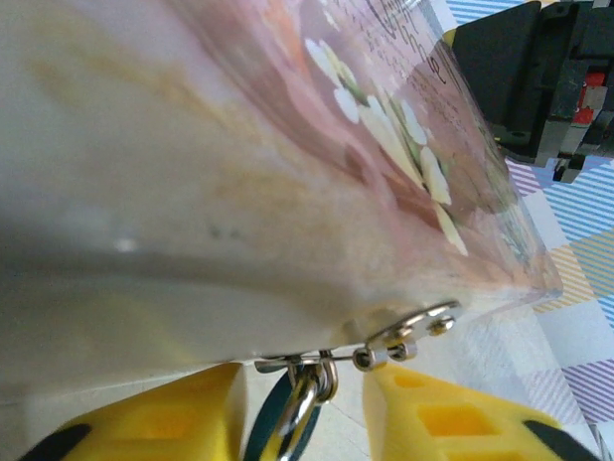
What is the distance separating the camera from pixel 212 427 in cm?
6.1

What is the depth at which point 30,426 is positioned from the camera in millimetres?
78

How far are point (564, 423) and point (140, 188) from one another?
0.55 m

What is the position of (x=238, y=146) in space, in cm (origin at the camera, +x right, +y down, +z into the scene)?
(-0.8, -1.0, 4.7)

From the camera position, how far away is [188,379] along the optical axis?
0.255 feet

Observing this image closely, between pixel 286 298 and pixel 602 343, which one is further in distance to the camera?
pixel 602 343

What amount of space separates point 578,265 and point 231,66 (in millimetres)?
671

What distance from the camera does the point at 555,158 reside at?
18.6 centimetres

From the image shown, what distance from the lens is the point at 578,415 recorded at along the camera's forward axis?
1.699 feet

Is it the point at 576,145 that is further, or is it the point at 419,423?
the point at 576,145

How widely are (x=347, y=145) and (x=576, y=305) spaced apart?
66.4cm

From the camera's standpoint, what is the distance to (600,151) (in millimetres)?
174

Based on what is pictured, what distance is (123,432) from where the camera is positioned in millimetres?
60

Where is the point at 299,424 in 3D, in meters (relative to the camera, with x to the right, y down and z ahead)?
(-0.002, 0.042, 0.083)

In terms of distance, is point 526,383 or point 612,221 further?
point 612,221

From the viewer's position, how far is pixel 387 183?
71 mm

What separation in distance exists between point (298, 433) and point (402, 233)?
49 mm
